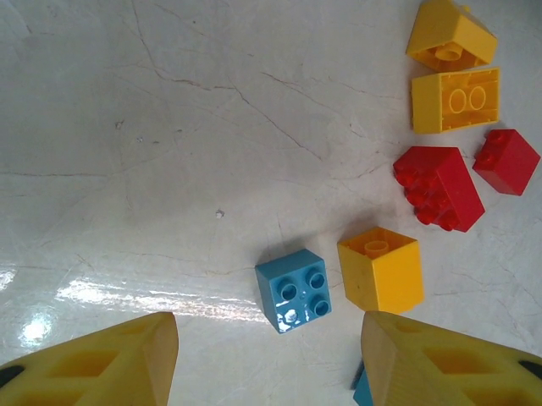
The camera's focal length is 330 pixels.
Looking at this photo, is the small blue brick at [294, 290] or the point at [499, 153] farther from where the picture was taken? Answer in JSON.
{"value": "point at [499, 153]"}

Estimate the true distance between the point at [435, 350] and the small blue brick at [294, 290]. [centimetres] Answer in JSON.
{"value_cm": 9.9}

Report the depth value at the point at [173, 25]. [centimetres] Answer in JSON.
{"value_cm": 14.3}

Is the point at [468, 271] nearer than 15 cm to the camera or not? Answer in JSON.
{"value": false}

